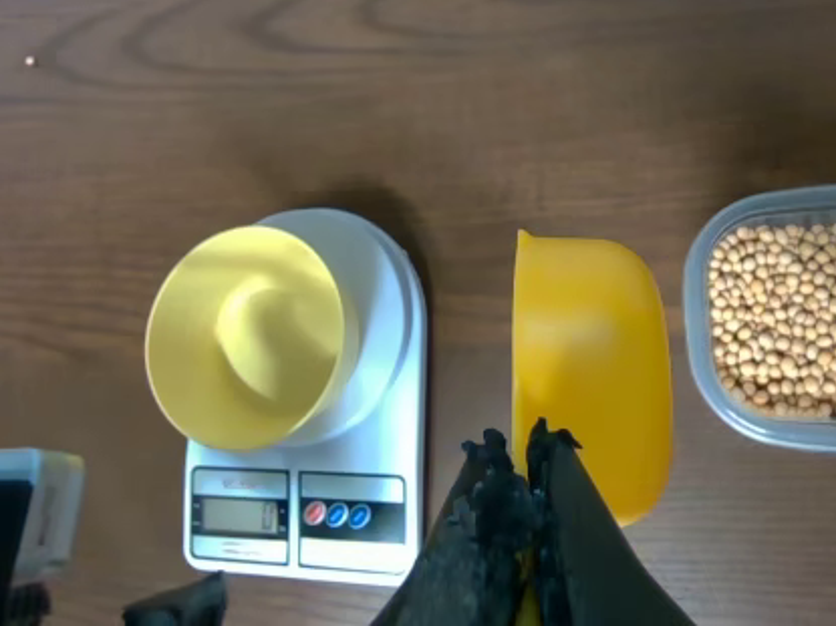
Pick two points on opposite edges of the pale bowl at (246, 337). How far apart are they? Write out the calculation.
Real span: about 11.4 cm
Opposite edges: (182, 260), (309, 418)
Apparent span = sqrt((309 - 182)^2 + (418 - 260)^2) = 203 px
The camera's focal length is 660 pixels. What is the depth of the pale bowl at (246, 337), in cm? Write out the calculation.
Depth = focal length * real span / apparent span = 660 * 11.4 / 203 = 37.1 cm
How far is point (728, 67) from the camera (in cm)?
40.7
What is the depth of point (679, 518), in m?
0.356
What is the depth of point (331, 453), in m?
0.384
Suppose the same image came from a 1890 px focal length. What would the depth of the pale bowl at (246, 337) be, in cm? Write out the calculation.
Depth = focal length * real span / apparent span = 1890 * 11.4 / 203 = 106.1 cm
